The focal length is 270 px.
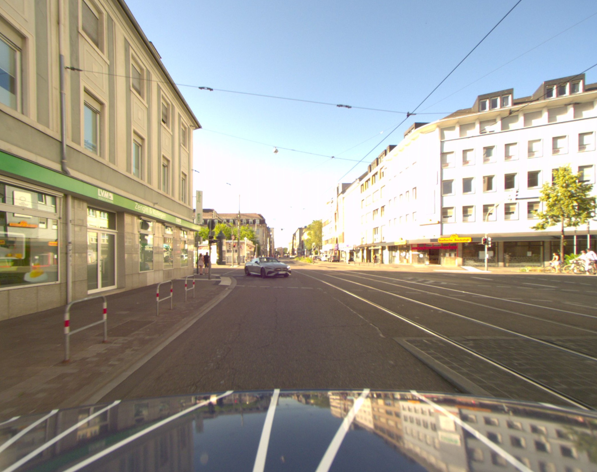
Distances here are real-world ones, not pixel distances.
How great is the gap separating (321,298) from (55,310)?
8.07 m

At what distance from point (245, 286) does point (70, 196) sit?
8.34 meters

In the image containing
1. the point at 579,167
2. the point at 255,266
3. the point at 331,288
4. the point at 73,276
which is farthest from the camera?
the point at 579,167

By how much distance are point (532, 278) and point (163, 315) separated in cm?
2078

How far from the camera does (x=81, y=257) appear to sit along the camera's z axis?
787cm

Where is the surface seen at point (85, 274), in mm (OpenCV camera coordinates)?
(-6954, 1240, 8000)

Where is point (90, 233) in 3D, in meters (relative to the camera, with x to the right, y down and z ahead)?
(-7.31, -0.08, 8.77)

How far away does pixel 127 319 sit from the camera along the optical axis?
6371mm

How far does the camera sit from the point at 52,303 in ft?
21.8

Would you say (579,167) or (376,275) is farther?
(579,167)

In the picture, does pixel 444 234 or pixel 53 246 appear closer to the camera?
pixel 53 246

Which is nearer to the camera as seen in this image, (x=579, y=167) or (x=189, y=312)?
(x=189, y=312)

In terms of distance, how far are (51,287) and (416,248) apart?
115 feet

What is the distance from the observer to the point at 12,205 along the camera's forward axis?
6872 mm

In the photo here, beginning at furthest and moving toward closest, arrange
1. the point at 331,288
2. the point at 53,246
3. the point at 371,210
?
1. the point at 371,210
2. the point at 331,288
3. the point at 53,246

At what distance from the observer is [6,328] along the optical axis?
525 centimetres

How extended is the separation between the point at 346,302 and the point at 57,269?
8.65 meters

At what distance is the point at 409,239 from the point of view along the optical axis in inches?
1402

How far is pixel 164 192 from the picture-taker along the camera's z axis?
15.1 meters

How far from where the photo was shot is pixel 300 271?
2384 centimetres

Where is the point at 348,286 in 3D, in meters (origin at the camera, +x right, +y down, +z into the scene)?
(2.37, 2.48, 12.97)

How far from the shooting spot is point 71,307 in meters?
7.32

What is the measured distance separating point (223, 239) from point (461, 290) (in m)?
33.8
